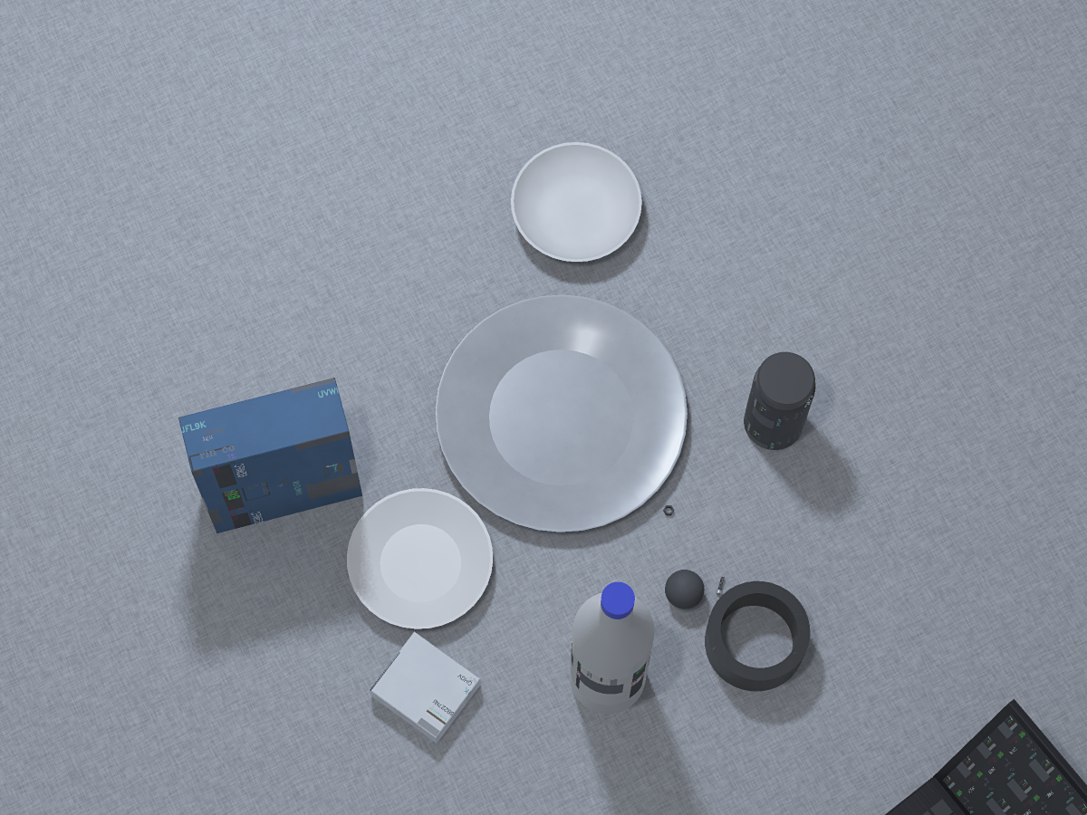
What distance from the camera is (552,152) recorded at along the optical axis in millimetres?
2619

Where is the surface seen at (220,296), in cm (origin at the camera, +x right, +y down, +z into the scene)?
(-34.1, -11.7, 259.3)

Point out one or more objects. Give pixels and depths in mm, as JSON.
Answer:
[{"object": "jar", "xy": [779, 400], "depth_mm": 2414}, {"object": "box", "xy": [272, 455], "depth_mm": 2333}]

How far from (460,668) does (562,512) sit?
19.5 centimetres

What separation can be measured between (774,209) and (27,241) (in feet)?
2.615

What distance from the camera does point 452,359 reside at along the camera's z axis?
2.548 metres

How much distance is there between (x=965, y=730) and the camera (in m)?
2.443

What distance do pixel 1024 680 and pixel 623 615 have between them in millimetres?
508

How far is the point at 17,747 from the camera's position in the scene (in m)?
2.431

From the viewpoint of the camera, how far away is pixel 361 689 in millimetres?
2453

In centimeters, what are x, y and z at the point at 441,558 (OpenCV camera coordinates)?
(-10.3, 15.3, 249.5)

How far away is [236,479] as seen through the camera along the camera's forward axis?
93.24 inches

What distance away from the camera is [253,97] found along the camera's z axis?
2.671 metres

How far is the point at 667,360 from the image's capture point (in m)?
2.550

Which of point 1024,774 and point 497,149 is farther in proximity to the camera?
point 497,149

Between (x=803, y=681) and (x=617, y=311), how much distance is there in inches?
16.93

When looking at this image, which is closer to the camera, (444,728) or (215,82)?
(444,728)
